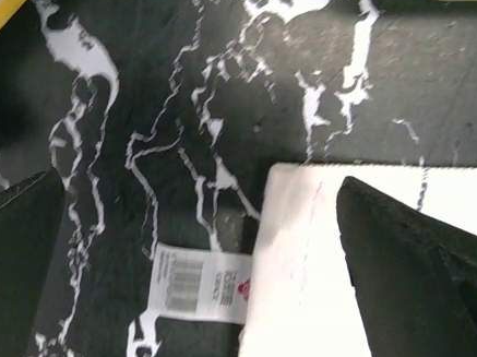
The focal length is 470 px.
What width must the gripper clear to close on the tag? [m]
The tag: about 0.039 meters.
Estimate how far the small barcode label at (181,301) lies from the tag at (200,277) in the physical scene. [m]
roughly 0.013 meters
